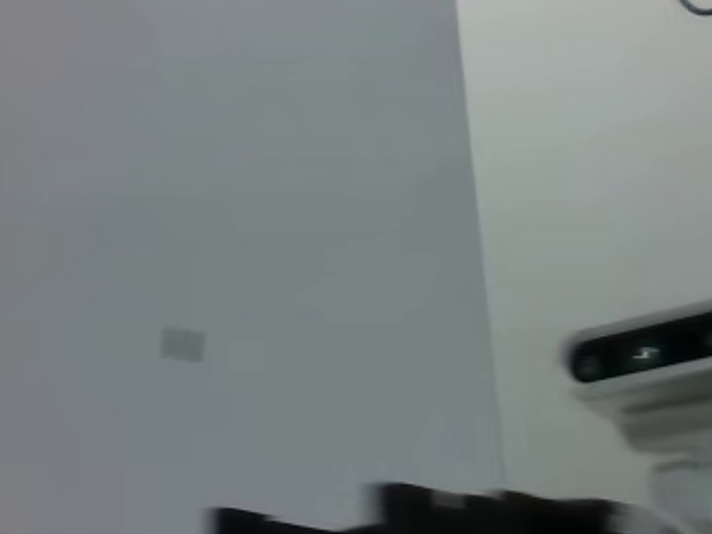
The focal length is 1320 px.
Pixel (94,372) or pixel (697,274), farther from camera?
pixel (697,274)
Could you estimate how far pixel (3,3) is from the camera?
84.0 centimetres
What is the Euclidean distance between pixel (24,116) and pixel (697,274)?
113.3 centimetres
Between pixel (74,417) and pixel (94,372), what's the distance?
3.3 centimetres
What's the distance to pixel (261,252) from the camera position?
80.7 centimetres
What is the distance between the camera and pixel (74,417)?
83.4 centimetres
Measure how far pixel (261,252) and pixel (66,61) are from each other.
17.7 centimetres
